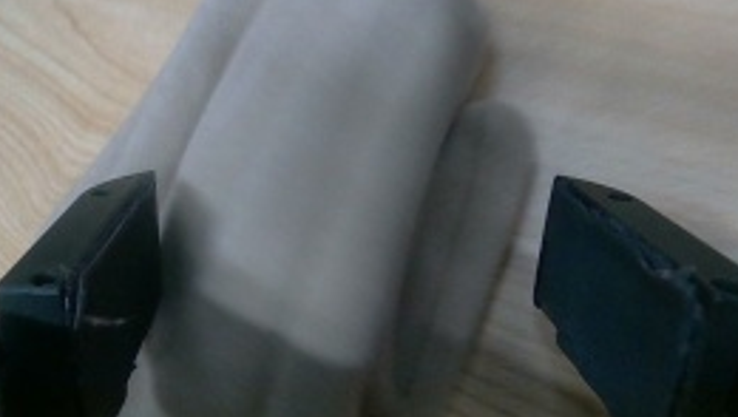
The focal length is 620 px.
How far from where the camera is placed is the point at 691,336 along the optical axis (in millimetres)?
69

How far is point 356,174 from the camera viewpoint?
101 mm

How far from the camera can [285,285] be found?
0.097m

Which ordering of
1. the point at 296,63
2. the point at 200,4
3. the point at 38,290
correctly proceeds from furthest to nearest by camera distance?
the point at 200,4 → the point at 296,63 → the point at 38,290

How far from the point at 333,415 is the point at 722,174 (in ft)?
0.265

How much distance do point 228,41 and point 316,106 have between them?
5.4 centimetres

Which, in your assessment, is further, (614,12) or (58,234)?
(614,12)

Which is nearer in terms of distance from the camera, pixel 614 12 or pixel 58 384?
pixel 58 384

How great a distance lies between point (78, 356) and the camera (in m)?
0.065

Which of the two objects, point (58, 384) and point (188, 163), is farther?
point (188, 163)

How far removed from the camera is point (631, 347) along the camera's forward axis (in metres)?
0.079

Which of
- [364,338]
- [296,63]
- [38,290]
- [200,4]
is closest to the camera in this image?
[38,290]

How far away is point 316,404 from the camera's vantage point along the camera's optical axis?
93 millimetres

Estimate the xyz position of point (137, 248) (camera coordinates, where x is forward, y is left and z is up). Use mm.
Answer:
(88, 34, -6)

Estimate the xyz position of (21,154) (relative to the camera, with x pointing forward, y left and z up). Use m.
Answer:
(0.163, 0.098, 0.015)

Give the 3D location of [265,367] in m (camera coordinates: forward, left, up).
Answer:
(0.094, 0.016, -0.024)

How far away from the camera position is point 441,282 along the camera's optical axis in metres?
0.110

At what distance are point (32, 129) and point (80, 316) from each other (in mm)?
123

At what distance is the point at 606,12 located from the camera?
5.34 inches

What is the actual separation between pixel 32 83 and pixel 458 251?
0.137 metres

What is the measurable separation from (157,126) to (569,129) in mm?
92

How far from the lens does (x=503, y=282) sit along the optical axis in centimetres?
11.9

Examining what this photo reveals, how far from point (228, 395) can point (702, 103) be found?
0.101m
